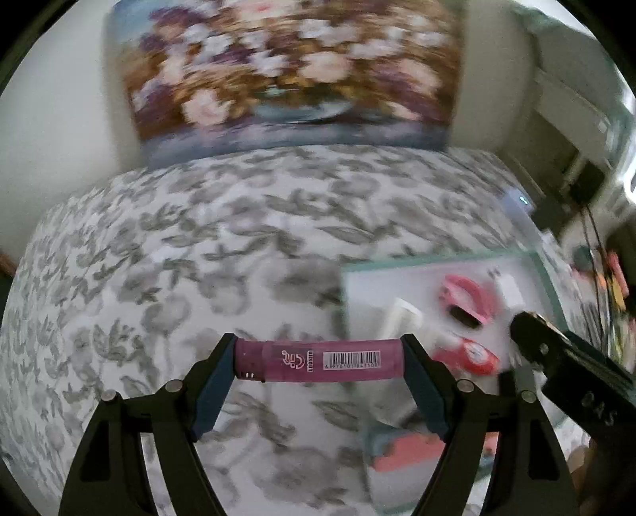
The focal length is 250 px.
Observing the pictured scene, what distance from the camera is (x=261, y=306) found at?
238 millimetres

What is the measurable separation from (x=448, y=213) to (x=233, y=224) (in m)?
0.296

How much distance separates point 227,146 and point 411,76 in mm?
343

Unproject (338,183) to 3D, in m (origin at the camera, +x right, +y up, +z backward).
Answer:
(0.031, 0.128, -0.330)

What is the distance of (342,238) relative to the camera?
0.278m

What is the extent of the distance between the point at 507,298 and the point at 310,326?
8.59 inches

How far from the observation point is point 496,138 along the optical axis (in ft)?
1.391

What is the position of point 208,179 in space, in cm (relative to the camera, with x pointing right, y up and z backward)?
(-17.3, 15.0, -34.2)

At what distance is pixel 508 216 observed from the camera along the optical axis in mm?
314

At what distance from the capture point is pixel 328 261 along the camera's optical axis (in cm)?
26.3

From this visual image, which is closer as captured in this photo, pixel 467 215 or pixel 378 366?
pixel 378 366

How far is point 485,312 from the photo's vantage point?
0.699ft

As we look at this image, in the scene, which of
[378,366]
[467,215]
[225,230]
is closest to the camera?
[378,366]

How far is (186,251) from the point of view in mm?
271

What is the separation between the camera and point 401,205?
0.311 metres

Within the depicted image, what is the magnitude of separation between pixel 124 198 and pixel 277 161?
0.991 ft

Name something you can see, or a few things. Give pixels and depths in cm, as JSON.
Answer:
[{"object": "tray", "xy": [437, 260], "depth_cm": 23.8}, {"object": "floral tablecloth", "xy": [179, 246], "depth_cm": 27.5}, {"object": "pink lighter", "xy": [318, 360], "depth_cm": 10.5}]

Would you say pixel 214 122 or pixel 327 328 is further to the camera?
pixel 214 122
